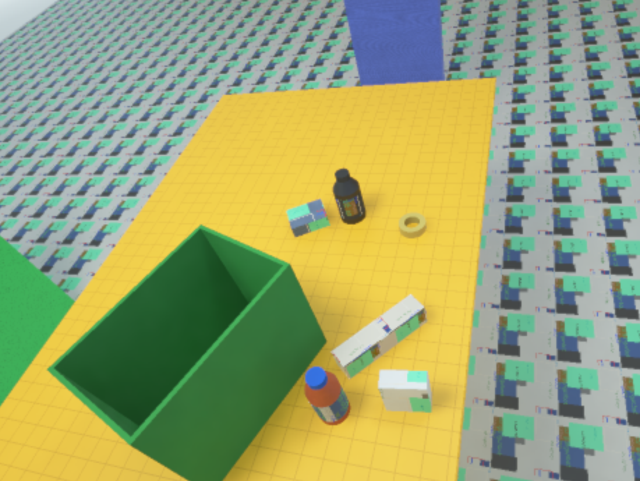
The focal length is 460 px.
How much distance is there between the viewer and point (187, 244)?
2.517ft

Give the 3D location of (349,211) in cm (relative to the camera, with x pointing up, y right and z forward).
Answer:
(6.1, 6.3, 98.3)

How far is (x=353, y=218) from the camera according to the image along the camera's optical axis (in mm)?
997

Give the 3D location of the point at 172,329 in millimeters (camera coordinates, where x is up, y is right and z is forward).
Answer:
(-152, -248, 794)

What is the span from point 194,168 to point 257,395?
793mm

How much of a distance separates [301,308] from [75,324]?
0.574 meters

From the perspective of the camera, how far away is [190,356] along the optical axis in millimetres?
845

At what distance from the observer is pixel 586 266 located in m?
1.519

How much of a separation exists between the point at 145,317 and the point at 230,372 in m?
0.193

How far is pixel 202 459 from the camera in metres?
0.650

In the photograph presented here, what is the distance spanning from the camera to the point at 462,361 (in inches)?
28.72

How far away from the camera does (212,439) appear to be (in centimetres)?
65.4

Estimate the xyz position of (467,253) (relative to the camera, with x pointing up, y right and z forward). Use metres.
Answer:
(-0.025, 0.286, 0.877)

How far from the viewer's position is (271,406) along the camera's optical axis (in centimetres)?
74.5

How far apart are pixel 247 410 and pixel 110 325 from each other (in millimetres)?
237

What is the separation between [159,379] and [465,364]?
0.517 metres

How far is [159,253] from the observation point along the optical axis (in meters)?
1.111
